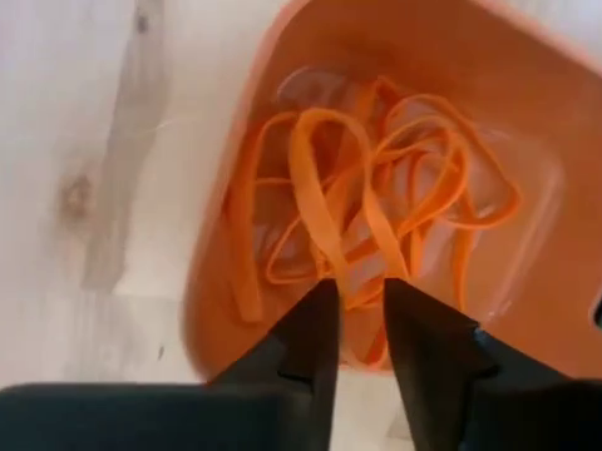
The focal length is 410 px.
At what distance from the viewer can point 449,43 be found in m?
0.100

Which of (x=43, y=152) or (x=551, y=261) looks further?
(x=551, y=261)

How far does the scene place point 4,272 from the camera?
0.424 ft

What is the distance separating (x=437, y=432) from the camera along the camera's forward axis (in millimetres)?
66

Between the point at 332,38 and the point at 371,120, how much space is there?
0.032m

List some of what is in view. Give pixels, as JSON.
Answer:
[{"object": "orange band", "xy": [336, 258]}]

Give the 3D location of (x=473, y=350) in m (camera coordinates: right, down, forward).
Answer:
(0.028, 0.020, 0.064)

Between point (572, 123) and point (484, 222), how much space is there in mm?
47

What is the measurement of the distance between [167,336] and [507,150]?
0.147m

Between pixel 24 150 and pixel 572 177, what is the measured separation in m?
0.192

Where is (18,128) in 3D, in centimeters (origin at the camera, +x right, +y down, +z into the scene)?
(-8.0, -2.8, 11.9)

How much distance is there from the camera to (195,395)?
0.035 metres

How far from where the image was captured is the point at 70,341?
0.141m

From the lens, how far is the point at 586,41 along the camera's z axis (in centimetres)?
15.5

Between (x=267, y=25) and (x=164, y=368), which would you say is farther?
(x=164, y=368)

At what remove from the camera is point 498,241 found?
168 millimetres

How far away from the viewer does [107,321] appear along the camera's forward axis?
0.142m

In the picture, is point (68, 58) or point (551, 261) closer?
point (68, 58)
